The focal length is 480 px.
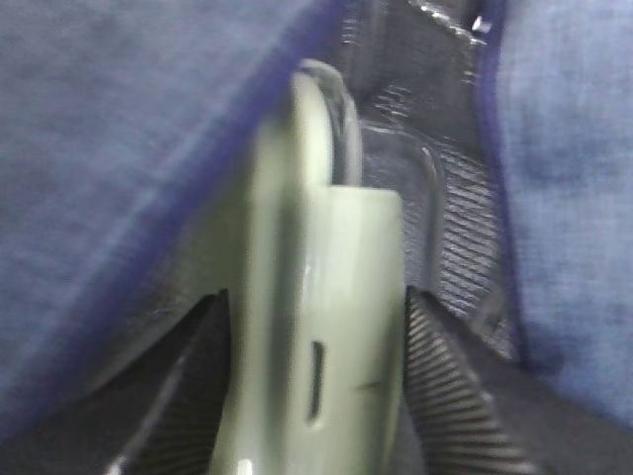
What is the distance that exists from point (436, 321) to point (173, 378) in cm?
5.1

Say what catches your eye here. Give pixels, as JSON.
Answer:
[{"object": "pale green lunch box", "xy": [297, 197]}]

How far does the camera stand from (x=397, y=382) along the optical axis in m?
0.114

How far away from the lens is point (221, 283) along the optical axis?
13.4cm

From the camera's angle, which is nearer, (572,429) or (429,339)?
(572,429)

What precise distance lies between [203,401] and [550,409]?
0.061 meters

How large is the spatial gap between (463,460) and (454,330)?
0.024 m

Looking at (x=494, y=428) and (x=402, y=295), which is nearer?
(x=494, y=428)

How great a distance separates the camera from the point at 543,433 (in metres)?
0.064

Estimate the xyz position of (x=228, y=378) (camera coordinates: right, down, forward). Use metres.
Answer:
(-0.021, 0.038, 0.116)

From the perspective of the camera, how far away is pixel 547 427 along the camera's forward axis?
0.215ft

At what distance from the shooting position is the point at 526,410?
2.77 inches

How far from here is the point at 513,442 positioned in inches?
2.43

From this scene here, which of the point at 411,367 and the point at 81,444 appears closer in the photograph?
the point at 81,444

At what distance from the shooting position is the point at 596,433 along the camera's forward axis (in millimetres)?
64

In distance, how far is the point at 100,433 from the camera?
0.064 meters

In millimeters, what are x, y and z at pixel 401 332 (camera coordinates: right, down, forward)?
(19, 26, 113)
